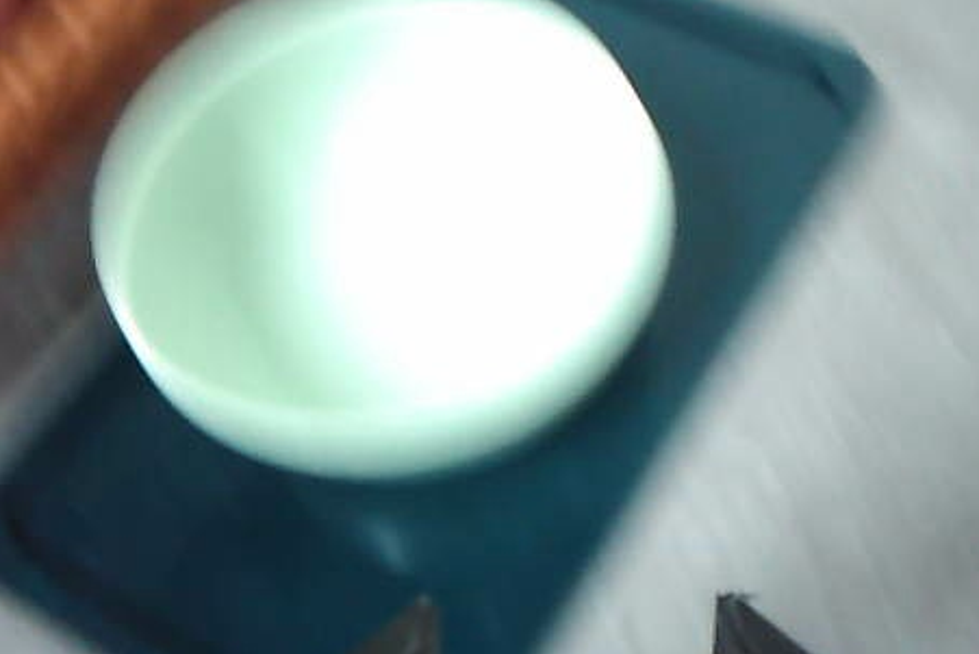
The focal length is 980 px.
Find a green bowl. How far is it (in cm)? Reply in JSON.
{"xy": [383, 229], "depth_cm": 28.9}
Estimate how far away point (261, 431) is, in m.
0.215
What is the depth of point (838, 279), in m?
0.286
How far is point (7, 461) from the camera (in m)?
0.279
